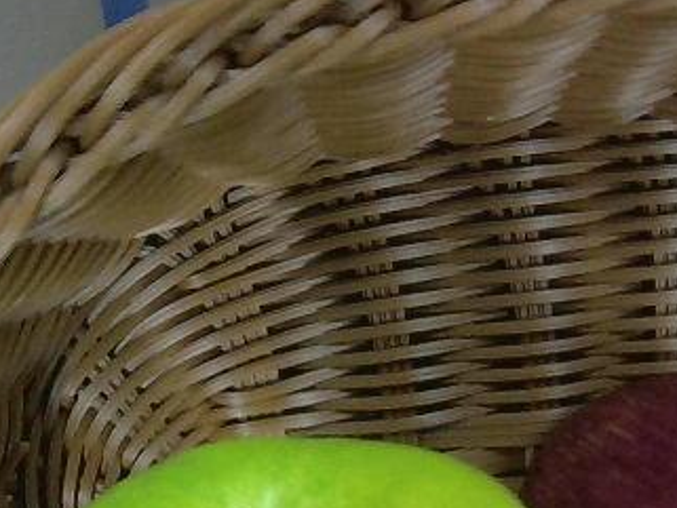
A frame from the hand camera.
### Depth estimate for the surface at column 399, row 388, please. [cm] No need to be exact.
23 cm

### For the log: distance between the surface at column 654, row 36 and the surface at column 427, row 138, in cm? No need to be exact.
5 cm

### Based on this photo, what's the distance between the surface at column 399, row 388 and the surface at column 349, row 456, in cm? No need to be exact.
8 cm

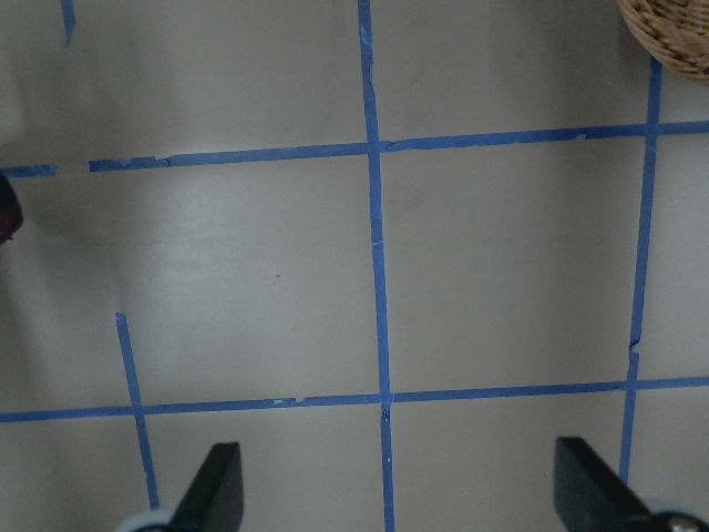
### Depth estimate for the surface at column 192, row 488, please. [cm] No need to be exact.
12 cm

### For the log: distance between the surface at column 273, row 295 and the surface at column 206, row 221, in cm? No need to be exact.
9 cm

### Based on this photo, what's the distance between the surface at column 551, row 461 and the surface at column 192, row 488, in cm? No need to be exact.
48 cm

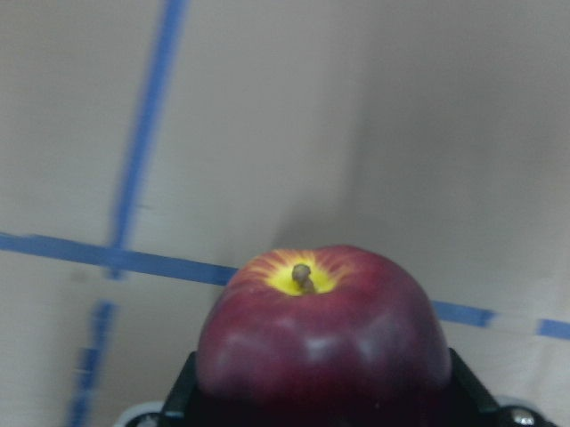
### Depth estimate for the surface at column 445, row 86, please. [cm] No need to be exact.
22 cm

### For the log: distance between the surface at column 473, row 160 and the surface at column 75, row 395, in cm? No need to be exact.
24 cm

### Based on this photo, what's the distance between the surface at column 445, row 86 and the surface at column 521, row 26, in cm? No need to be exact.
5 cm

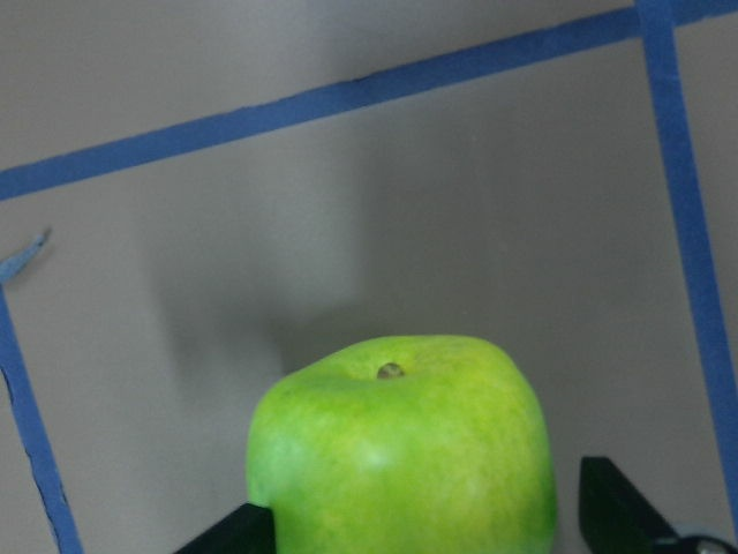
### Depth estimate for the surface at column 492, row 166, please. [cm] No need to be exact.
17 cm

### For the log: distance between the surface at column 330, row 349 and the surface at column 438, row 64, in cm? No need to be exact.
10 cm

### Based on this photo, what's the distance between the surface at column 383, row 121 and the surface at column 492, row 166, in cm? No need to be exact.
4 cm

